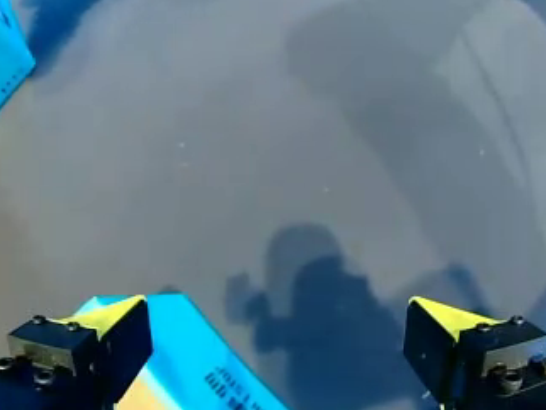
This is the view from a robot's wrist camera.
(1) Which one's nearer, the point at (x=338, y=197) or the point at (x=160, y=63)?
Solution: I'd say the point at (x=338, y=197).
(2) How far does the camera sit from the point at (x=219, y=121)? I need it in centimeters.
Solution: Maybe 36.7 centimeters.
(3) Distance from camera to the point at (x=475, y=68): does it exceed 20 centimeters?
Solution: Yes
(4) The point at (x=75, y=312) is how far from the camera? I need it in centimeters.
Solution: That's 34.7 centimeters.
(5) Give me the range from the camera to the point at (x=384, y=100). I need it in centimeters.
Solution: The depth is 34.8 centimeters.
(6) how far is it the point at (x=75, y=312) to the point at (x=160, y=63)
I need it in centimeters.
Solution: Just about 30.9 centimeters.
(7) Depth of the point at (x=355, y=212) from the viewer? I need it in centimeters.
Solution: About 33.0 centimeters.
